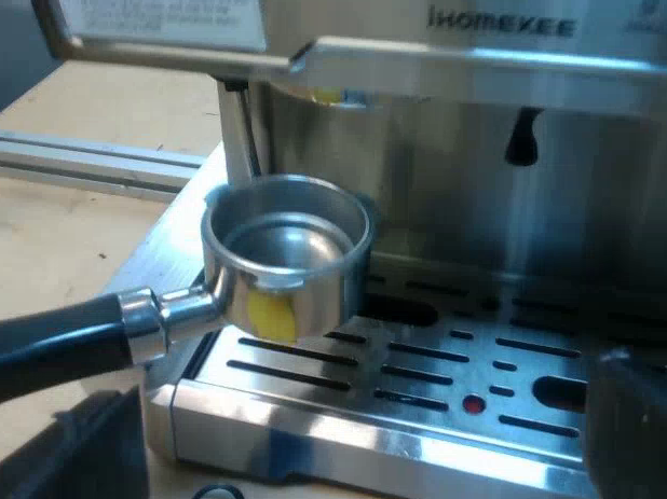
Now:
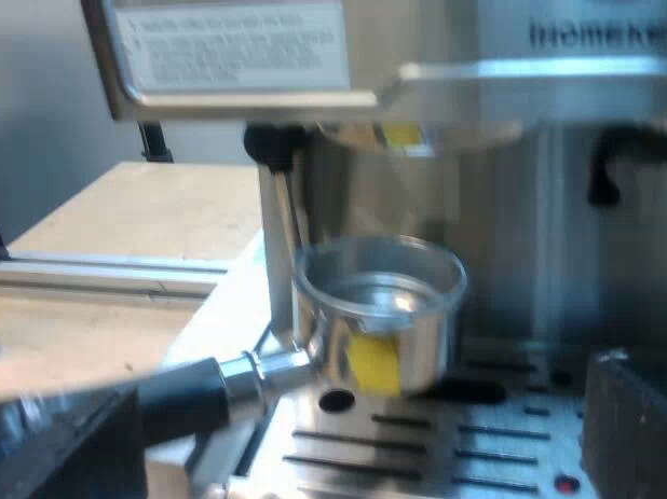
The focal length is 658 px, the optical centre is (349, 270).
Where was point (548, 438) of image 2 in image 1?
[466, 360]
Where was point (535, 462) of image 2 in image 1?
[450, 382]
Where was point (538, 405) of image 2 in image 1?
[462, 329]
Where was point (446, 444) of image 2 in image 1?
[375, 360]
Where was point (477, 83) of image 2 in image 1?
[385, 59]
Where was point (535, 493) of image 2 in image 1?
[444, 409]
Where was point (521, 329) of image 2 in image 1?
[463, 254]
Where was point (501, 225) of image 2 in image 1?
[448, 158]
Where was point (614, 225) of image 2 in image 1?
[554, 167]
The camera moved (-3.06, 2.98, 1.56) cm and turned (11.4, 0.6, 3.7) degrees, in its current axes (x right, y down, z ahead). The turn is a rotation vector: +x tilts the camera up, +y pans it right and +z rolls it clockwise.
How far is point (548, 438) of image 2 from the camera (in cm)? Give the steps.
Same point in image 1: (466, 360)
Lens distortion: small
With the camera's turn undone = (466, 360) rotated by (-11.4, -0.6, -3.7) degrees = (474, 490)
Disparity in x = 474 - 548 = -74 px
Pixels from centre = 474 - 349 = 125 px
Depth = (focal length * move right - pixels from centre * move ahead) / disparity = (658 * (-3.06) - 125 * 1.56) / (-74) = (-2013.48 - 195) / (-74) = -2208.48 / (-74) = 29.8 cm
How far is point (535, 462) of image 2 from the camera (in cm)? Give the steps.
Same point in image 1: (450, 382)
Lens distortion: small
With the camera's turn undone = (450, 382) rotated by (-11.4, -0.6, -3.7) degrees = (460, 516)
Disparity in x = 460 - 535 = -75 px
Pixels from centre = 460 - 349 = 111 px
Depth = (focal length * move right - pixels from centre * move ahead) / disparity = (658 * (-3.06) - 111 * 1.56) / (-75) = (-2013.48 - 173.16) / (-75) = -2186.64 / (-75) = 29.2 cm
